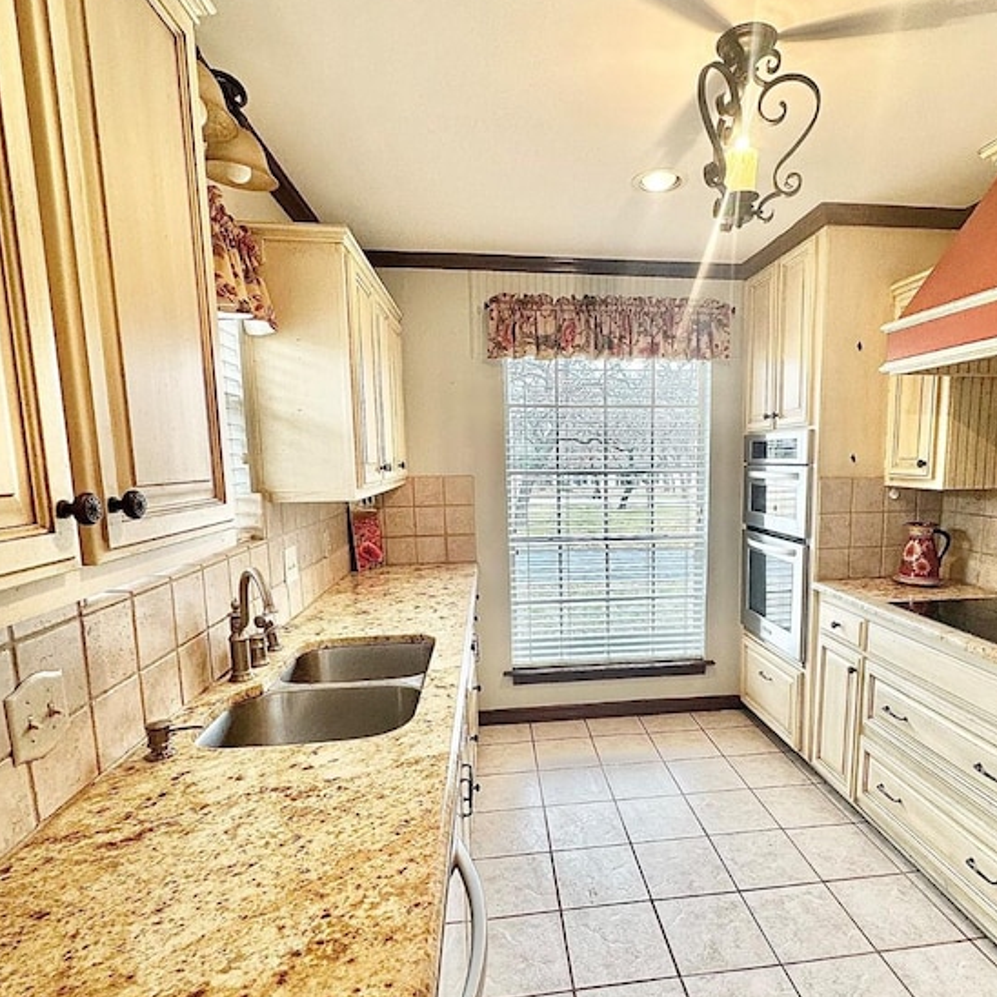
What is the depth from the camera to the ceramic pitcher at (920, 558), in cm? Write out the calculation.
Edges: (931, 523), (916, 586)
True span parallel to the image plane ≈ 27.6 cm
Apparent span = sqrt((931 - 916)^2 + (586 - 523)^2) = 65 px
Focal length ≈ 640 px
Distance = focal length * true span / apparent span = 640 * 27.6 / 65 = 271.8 cm
